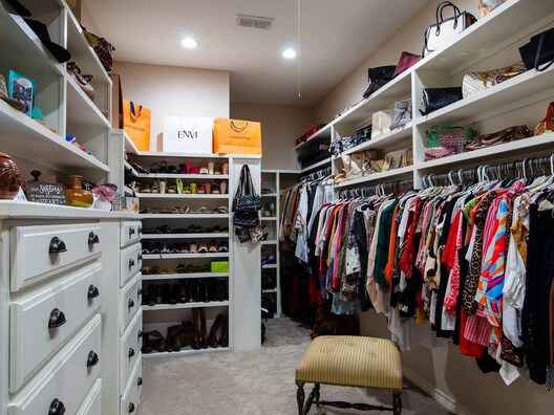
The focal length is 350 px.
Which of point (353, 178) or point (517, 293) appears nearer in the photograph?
point (517, 293)

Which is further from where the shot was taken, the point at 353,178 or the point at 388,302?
the point at 353,178

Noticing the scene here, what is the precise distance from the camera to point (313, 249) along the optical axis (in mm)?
3109

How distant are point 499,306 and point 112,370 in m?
1.60

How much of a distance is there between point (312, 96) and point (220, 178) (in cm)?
172

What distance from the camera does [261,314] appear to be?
3.58 m

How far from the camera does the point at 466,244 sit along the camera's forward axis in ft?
4.65

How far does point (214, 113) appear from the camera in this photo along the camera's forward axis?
3.64m

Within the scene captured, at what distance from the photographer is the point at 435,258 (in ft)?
5.04

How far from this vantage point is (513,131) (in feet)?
5.14

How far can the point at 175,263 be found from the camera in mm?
3556

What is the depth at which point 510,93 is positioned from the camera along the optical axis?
1539mm

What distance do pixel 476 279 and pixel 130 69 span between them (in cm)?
348

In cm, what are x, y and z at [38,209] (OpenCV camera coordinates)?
(-49, 0, 75)

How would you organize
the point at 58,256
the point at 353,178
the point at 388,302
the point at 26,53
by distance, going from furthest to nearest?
the point at 353,178 > the point at 388,302 > the point at 26,53 > the point at 58,256

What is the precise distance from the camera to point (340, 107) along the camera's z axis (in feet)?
12.6

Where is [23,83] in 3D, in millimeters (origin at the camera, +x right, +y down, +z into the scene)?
(-883, -435, 1278)

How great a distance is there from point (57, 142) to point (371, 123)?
2.24 meters

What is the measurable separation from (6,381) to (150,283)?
2880 millimetres

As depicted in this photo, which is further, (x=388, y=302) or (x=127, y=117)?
(x=127, y=117)

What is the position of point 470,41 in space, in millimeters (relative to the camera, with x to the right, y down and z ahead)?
(968, -831, 1717)

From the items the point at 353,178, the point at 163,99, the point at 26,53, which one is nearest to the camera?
the point at 26,53

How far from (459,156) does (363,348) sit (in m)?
1.11
